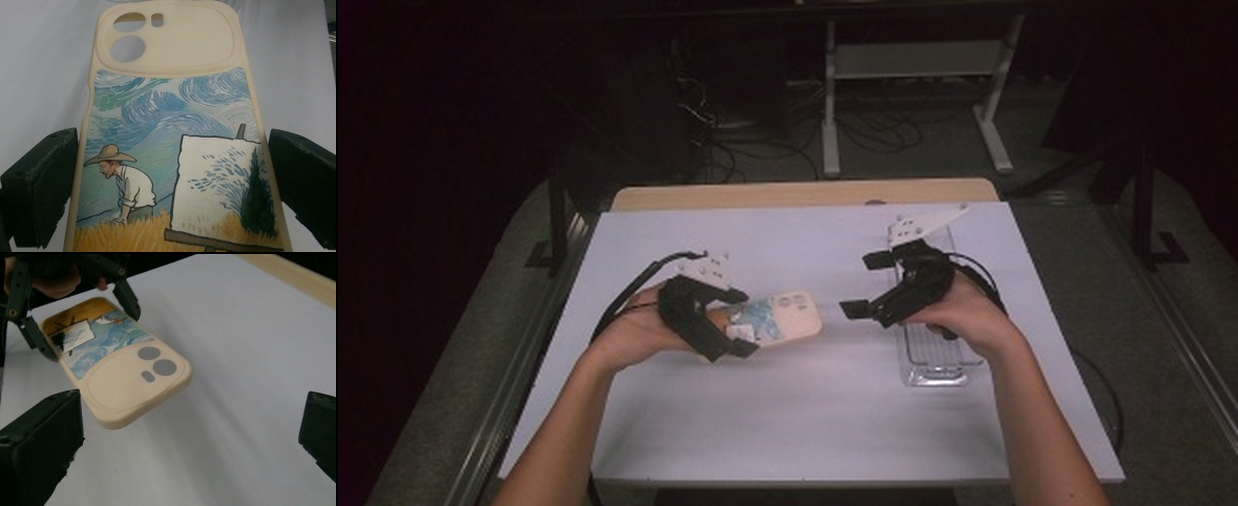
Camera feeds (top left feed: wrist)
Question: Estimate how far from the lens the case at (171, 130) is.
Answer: 3.5 inches

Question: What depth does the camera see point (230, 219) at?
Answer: 3.0 inches

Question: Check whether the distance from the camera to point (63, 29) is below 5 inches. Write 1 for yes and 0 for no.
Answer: 0

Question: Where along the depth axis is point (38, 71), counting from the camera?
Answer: 9.0 inches

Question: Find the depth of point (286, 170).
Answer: 3.3 inches

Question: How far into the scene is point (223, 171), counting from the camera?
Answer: 3.3 inches

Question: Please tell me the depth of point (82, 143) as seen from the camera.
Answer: 3.4 inches

